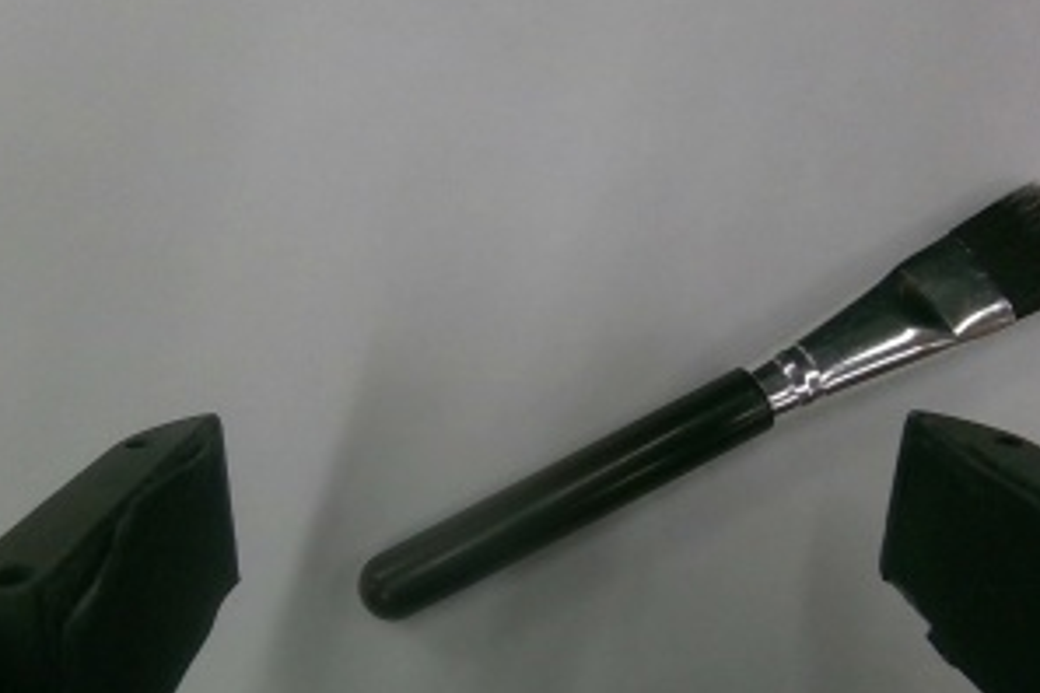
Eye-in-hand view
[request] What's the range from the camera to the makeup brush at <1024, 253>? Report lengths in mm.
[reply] That's 128 mm.
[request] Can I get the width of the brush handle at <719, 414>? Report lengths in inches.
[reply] Something like 0.4 in.
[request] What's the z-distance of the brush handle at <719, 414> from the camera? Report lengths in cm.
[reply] The brush handle at <719, 414> sits about 12.5 cm away.
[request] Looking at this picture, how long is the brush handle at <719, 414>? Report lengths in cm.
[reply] I'd guess 7.4 cm.
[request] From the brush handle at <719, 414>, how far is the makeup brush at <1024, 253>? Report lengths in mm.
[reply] Straight line: 60 mm.
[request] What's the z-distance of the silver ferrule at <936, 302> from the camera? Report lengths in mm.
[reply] Around 127 mm.
